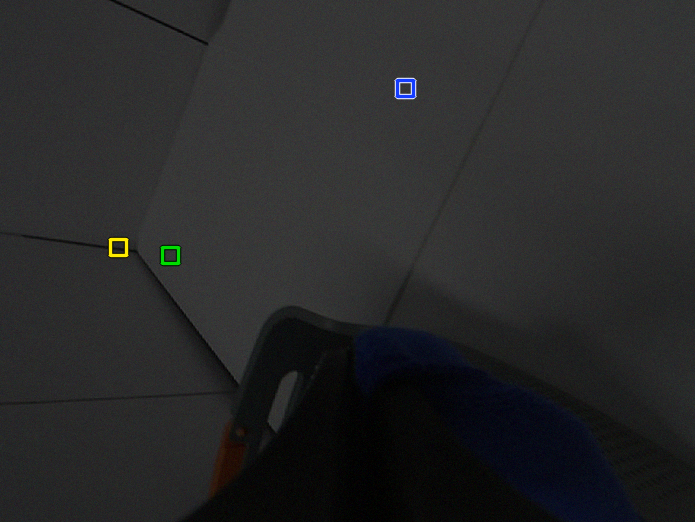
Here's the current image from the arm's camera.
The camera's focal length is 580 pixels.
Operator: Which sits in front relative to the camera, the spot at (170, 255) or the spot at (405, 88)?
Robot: the spot at (405, 88)
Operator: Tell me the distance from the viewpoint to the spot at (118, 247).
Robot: approx. 1131 mm
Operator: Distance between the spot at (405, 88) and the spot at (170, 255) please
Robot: approx. 558 mm
